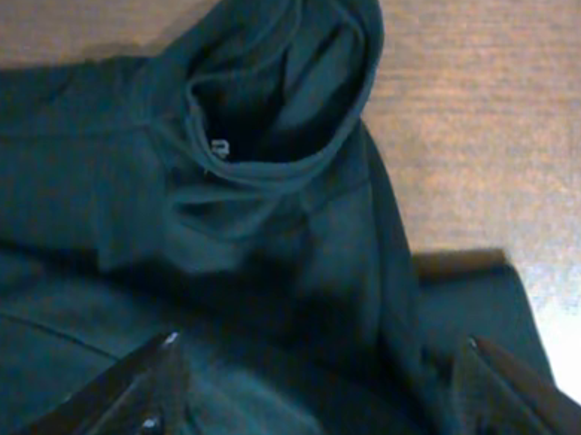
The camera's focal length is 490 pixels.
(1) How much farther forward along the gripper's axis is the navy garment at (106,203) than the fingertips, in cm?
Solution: 18.0
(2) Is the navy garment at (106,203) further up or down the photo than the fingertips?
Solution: up
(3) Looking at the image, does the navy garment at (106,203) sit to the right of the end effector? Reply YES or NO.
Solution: NO
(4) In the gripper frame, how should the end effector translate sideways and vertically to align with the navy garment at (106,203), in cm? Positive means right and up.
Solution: (-12.6, -5.8)
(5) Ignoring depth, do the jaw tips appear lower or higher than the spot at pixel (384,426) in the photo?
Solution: higher
